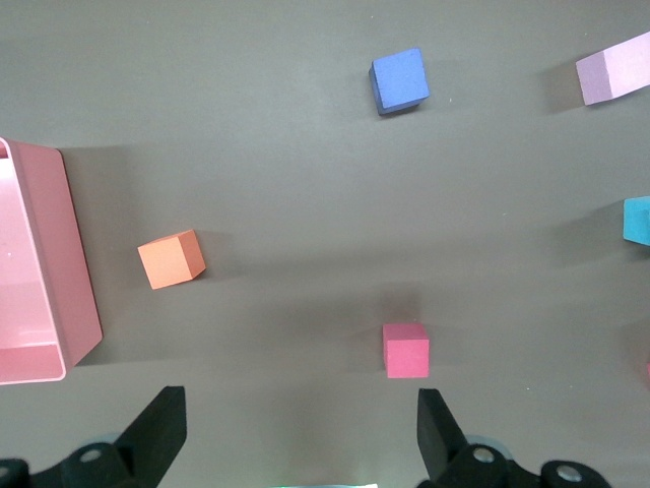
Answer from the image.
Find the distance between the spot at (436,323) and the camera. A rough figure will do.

60 cm

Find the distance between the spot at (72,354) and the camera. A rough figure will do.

54 cm

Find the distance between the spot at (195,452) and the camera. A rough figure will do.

66 cm

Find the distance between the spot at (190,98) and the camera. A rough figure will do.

55 cm

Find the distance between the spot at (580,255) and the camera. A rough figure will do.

58 cm

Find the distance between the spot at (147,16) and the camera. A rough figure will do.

53 cm

